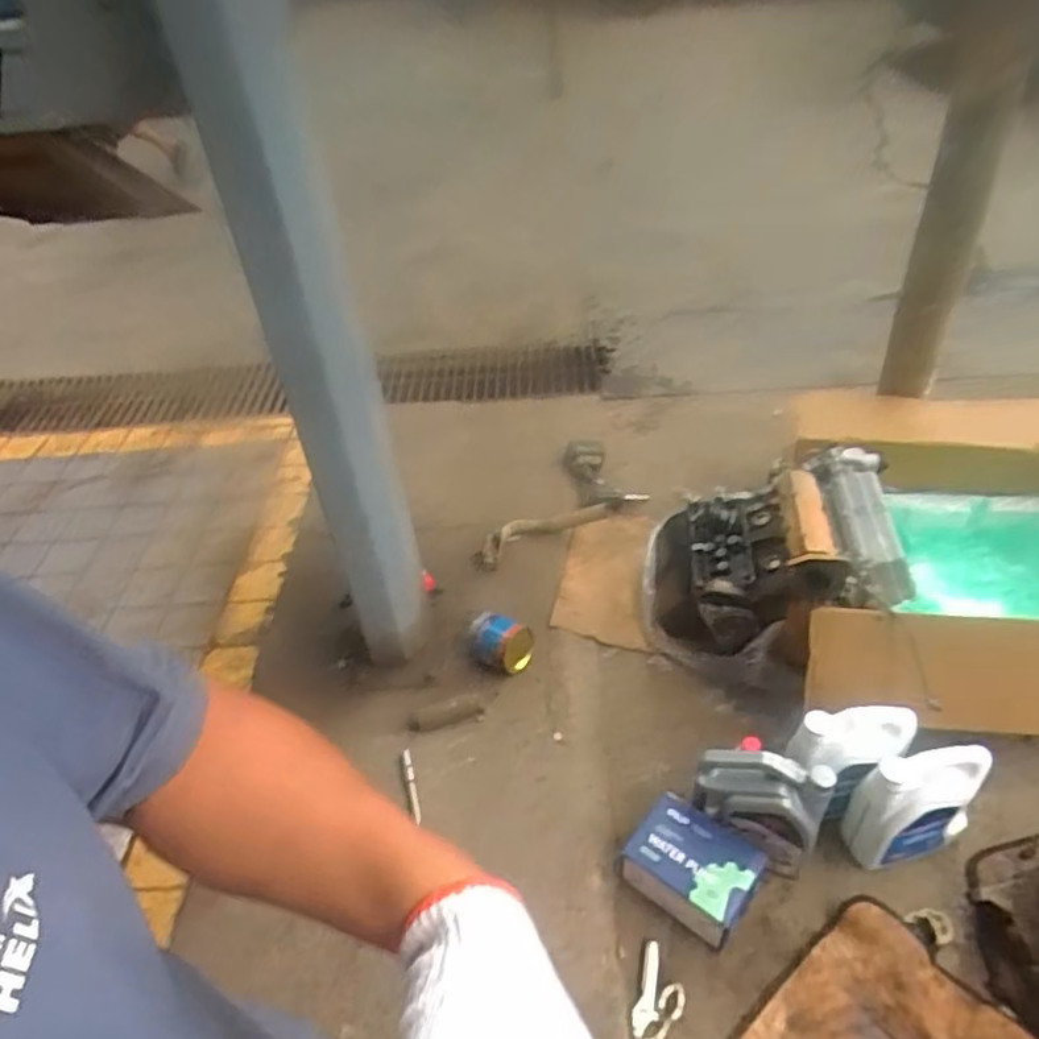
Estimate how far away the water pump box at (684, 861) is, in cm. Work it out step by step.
Edge pixels: (636, 826), (746, 908)
True span ≈ 25.3 cm
Apparent span = √((746 − 636)² + (908 − 826)²) = 137 px
Focal length ≈ 760 px
Distance = focal length × true span / apparent span = 760 × 25.3 / 137 = 140.4 cm
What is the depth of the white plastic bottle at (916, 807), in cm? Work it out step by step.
Edge pixels: (843, 815), (990, 771)
True span ≈ 27.7 cm
Apparent span = √((990 − 843)² + (815 − 771)²) = 153 px
Distance = focal length × true span / apparent span = 760 × 27.7 / 153 = 137.6 cm
